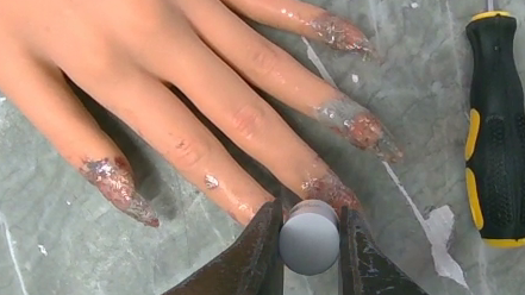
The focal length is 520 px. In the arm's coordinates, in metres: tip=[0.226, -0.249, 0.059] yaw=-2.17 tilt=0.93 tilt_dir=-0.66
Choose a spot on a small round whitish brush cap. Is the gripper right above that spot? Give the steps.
Small round whitish brush cap: at (308, 233)
Spot straight below the gripper: (317, 216)
Gap right in the picture ≈ -0.003 m
Gap up in the picture ≈ -0.002 m
Picture right, in the arm's axes = (cos(yaw), sin(yaw)) = (cos(-2.17), sin(-2.17)) = (-0.564, -0.826)
Picture up, in the arm's axes = (-sin(yaw), cos(yaw)) = (0.826, -0.564)
Move = gap right * picture right + gap up * picture up = -0.003 * (-0.564, -0.826) + (-0.002) * (0.826, -0.564) = (0.000, 0.004) m
Goal = tip + move = (0.226, -0.249) + (0.000, 0.004) = (0.226, -0.245) m
Length of the move = sqrt(0.000^2 + 0.004^2) = 0.004 m
Lined up (within 0.02 m)? 0.004 < 0.02, so yes
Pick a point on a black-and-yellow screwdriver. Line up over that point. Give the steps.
Black-and-yellow screwdriver: at (501, 164)
Spot straight below the gripper: (317, 216)
Gap right in the picture ≈ 0.064 m
Gap up in the picture ≈ 0.017 m
Picture right, in the arm's axes = (cos(yaw), sin(yaw)) = (cos(-2.17), sin(-2.17)) = (-0.564, -0.826)
Picture up, in the arm's axes = (-sin(yaw), cos(yaw)) = (0.826, -0.564)
Move = gap right * picture right + gap up * picture up = 0.064 * (-0.564, -0.826) + 0.017 * (0.826, -0.564) = (-0.022, -0.062) m
Goal = tip + move = (0.226, -0.249) + (-0.022, -0.062) = (0.204, -0.311) m
Length of the move = sqrt((-0.022)^2 + (-0.062)^2) = 0.066 m
Lined up to begin with (within 0.02 m)? 0.066 >= 0.02, so no
